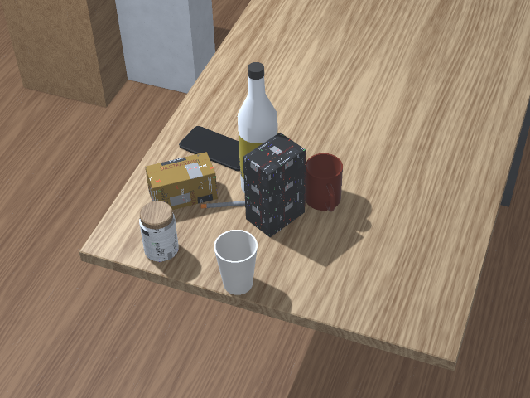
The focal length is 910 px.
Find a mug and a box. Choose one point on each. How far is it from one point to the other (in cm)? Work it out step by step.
Mug: pixel (323, 188), depth ≈ 176.4 cm
Box: pixel (182, 181), depth ≈ 177.0 cm
Offset across the image ≈ 27.3 cm
Depth offset = 177.0 − 176.4 = 0.6 cm
Straight-line distance = √(offset across the image² + depth offset²) = √(27.3² + 0.6²) = 27.3 cm
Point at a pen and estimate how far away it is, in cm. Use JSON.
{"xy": [223, 204], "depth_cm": 181.4}
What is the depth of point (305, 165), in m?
1.773
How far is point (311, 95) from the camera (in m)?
2.057
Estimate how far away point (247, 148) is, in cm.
174.4
